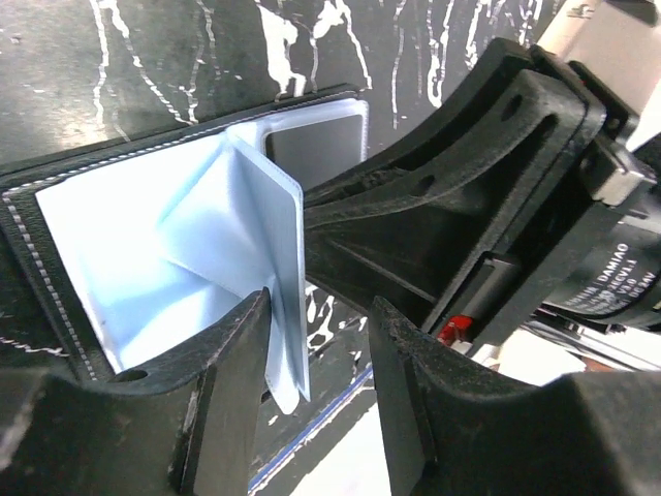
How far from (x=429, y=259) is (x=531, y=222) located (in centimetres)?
3.6

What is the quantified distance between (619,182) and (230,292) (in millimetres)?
132

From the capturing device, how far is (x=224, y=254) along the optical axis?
153mm

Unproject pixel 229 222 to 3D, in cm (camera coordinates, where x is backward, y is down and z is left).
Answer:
(-15.1, -1.1, 3.5)

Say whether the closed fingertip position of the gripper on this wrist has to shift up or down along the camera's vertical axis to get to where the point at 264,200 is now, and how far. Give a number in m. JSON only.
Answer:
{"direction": "up", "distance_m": 0.036}

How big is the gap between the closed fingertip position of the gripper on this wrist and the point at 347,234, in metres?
0.03

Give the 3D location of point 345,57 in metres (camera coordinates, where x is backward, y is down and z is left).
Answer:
(-0.191, -0.092, -0.011)

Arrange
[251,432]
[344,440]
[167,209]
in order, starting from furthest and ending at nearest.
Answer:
[344,440], [167,209], [251,432]

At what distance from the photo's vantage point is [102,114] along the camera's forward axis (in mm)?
120

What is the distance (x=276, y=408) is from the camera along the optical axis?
10.23 inches

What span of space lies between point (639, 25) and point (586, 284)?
0.252 feet

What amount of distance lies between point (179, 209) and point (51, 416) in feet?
0.37

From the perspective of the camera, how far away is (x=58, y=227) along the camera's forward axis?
0.12 m

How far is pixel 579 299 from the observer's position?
138 millimetres

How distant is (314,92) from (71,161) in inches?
4.19

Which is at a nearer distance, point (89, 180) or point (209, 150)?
point (89, 180)

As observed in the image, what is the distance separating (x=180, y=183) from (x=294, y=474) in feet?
0.85

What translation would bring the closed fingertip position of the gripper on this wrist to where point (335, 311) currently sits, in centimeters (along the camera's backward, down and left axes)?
(-11.8, 2.1, -1.0)

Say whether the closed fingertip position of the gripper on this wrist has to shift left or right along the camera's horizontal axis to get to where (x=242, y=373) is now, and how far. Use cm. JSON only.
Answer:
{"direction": "left", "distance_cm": 1.8}

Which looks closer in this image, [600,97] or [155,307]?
[600,97]

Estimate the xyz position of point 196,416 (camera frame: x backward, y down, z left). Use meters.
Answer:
(-0.065, 0.027, 0.020)

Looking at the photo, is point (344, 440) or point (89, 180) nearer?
point (89, 180)

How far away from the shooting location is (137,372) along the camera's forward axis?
0.247ft

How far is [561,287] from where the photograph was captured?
134mm

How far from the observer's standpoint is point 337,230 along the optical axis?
15.0 cm

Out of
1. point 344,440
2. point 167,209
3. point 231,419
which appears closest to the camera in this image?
point 231,419

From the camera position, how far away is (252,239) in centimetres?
15.5
